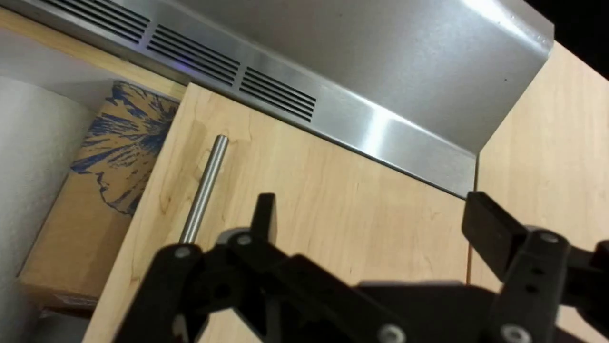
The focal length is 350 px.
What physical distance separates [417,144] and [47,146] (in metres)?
0.43

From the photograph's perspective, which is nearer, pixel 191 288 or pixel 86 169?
pixel 191 288

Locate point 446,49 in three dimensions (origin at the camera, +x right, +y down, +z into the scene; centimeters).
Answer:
(14.1, -12.5, 35.5)

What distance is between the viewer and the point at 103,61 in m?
0.32

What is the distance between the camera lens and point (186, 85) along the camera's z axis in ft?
1.14

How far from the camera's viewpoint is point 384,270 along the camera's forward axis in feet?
1.23

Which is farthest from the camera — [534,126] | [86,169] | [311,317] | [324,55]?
[534,126]

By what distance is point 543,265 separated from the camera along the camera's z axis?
0.316 feet

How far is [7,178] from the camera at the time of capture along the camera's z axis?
0.37 m

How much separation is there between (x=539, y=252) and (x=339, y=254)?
0.850 feet

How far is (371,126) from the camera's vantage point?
1.328 ft

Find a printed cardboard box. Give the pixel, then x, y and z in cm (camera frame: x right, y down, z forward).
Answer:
[124, 166], at (-16.0, -0.5, 30.7)

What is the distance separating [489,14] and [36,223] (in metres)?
0.51

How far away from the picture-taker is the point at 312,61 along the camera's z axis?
37.3cm

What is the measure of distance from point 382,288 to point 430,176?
36.1 centimetres

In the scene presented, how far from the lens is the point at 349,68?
1.237ft

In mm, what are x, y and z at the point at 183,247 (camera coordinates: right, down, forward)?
(-38, 23, 109)

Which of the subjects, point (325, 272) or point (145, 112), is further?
point (145, 112)
